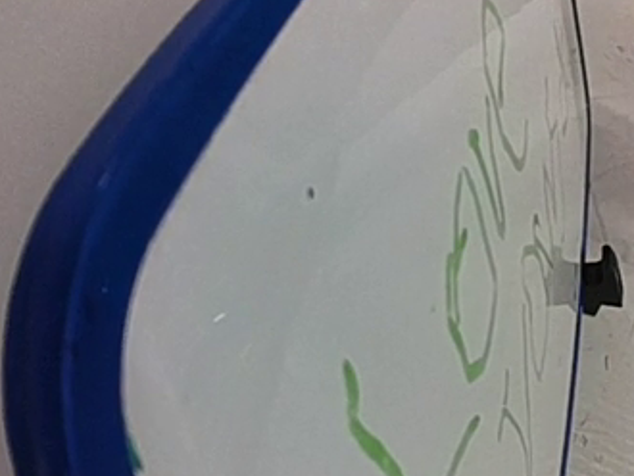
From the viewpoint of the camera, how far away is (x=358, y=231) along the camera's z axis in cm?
6.6

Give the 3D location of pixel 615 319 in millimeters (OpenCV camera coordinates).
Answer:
(141, 37, 285)

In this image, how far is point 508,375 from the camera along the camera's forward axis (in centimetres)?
12.6

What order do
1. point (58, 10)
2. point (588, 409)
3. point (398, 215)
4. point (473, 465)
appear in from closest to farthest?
point (398, 215) < point (473, 465) < point (588, 409) < point (58, 10)

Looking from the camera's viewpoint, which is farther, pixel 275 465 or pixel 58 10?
pixel 58 10

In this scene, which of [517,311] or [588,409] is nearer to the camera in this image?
[517,311]

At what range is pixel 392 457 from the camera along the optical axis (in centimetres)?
7.0

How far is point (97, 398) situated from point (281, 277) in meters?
0.02

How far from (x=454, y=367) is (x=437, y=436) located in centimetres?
1.2

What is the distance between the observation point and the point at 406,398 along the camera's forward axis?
75 mm

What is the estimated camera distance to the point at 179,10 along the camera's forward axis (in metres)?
0.38

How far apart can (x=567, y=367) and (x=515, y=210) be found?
153 millimetres

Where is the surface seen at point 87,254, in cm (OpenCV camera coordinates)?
(-1.3, 0.1, 3.4)

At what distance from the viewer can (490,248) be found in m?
0.11

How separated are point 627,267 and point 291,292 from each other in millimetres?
299

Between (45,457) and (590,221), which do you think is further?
(590,221)

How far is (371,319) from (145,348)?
0.03 metres

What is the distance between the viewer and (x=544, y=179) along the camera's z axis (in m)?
0.17

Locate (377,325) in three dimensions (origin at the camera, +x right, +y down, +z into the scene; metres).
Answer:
(0.006, 0.009, 0.069)

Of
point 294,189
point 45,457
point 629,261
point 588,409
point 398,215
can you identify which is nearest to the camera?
point 45,457

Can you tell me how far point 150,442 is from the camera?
38 millimetres

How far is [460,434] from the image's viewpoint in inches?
3.74

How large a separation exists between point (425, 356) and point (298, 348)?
1.25 inches
